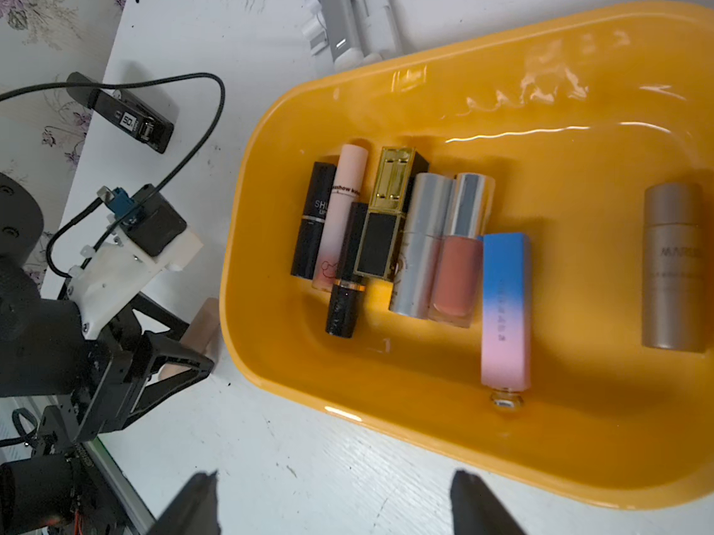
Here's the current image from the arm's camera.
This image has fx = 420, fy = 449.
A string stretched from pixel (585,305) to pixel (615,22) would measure 4 in.
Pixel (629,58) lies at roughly 7 in from the camera.
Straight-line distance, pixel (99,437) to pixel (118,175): 11 in.
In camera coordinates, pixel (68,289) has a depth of 10 in.
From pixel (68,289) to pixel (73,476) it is 10 in.
